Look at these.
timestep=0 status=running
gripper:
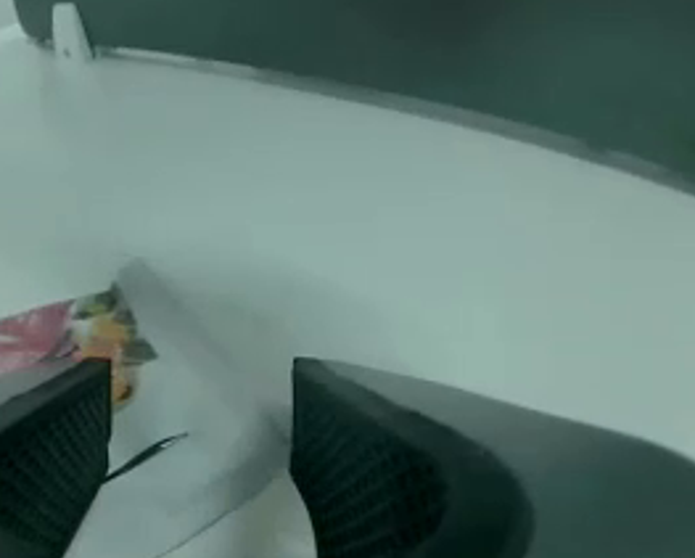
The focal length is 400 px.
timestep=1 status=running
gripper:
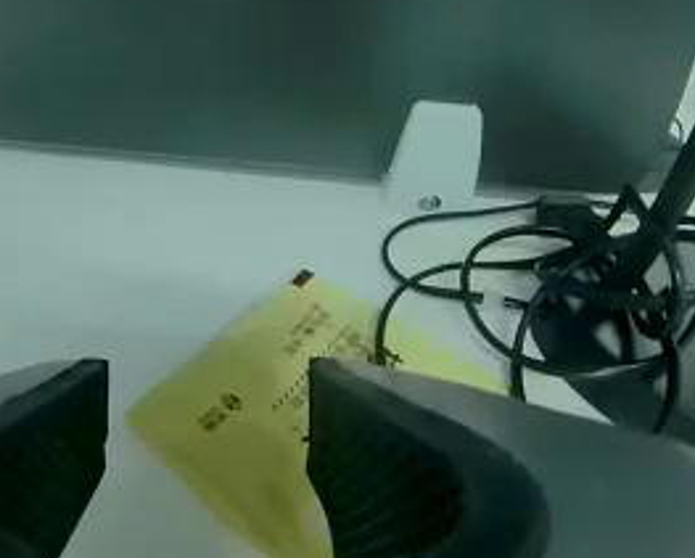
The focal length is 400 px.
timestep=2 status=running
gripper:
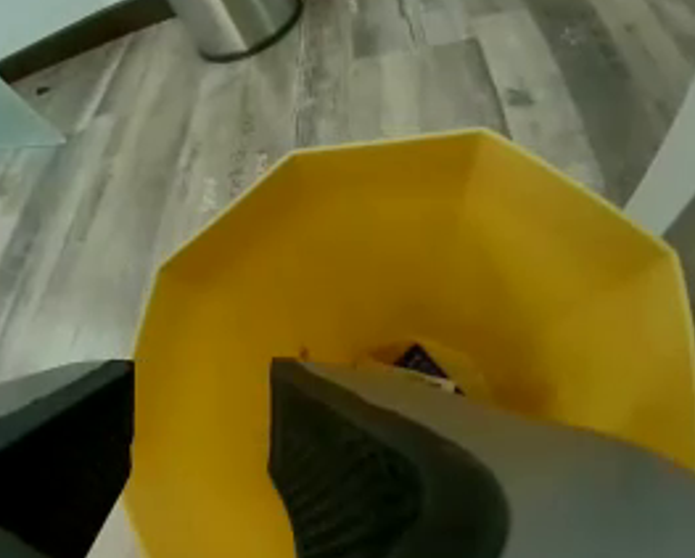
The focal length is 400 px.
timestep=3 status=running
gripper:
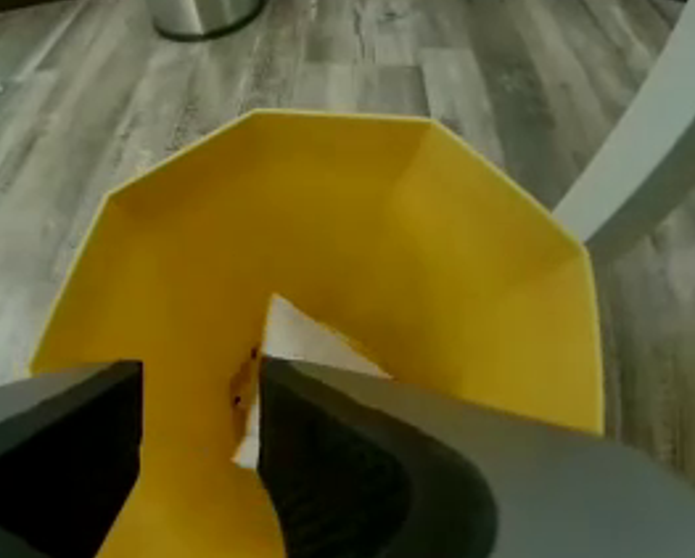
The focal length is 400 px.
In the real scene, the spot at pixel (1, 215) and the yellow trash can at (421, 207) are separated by 23.7 in, point to point.
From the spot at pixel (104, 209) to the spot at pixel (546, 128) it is 24.0 in.
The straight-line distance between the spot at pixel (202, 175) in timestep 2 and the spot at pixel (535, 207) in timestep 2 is 20.0 in.
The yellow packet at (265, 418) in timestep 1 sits 4.9 in from the camera.
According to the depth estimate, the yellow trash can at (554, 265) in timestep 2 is 8.1 in from the camera.
